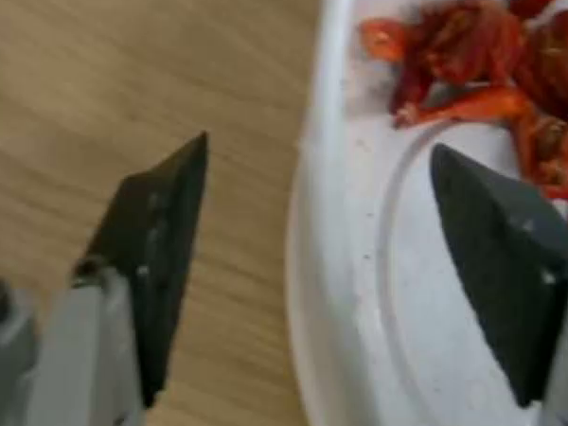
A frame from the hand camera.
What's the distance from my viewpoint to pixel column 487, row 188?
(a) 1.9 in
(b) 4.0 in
b
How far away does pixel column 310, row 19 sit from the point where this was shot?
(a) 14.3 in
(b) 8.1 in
b
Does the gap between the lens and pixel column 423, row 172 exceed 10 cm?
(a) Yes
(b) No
a
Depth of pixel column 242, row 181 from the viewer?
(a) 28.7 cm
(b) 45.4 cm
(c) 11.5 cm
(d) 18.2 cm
d
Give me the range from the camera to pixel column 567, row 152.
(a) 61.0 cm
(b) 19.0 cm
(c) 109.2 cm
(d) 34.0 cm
b
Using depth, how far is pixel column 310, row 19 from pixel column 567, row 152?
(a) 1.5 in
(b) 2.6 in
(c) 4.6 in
c
